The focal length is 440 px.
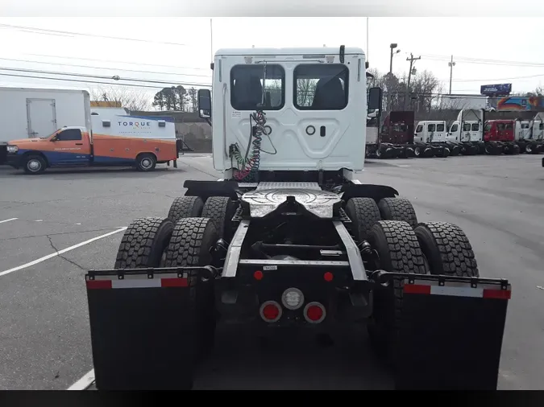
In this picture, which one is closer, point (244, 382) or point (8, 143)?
point (244, 382)

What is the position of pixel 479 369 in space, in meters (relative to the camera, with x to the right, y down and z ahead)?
(1.27, 1.02, 2.70)

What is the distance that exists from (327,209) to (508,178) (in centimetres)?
1579

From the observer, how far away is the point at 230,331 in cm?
395

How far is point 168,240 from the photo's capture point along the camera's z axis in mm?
3441

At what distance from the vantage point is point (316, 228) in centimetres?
416

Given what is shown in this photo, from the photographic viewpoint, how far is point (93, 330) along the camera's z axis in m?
2.75

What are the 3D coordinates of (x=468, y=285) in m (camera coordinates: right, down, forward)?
(1.16, 0.48, 2.60)

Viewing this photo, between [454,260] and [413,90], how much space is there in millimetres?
65537

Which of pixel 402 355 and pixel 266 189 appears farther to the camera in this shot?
pixel 266 189

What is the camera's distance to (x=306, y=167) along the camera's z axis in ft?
19.6

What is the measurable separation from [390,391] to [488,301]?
0.90 metres

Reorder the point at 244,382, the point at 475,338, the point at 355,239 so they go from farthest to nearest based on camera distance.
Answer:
the point at 355,239 → the point at 244,382 → the point at 475,338

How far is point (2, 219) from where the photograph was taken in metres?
9.20

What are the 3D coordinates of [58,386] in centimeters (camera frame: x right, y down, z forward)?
(-151, 129, 311)

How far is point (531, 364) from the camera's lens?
342cm

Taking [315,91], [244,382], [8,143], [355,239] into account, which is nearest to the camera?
[244,382]

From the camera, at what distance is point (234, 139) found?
19.5ft

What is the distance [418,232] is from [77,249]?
17.5 feet

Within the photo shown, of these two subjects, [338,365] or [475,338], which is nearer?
[475,338]

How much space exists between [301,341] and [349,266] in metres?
1.17

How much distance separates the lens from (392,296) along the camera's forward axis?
289cm

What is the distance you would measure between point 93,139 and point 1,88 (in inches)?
183
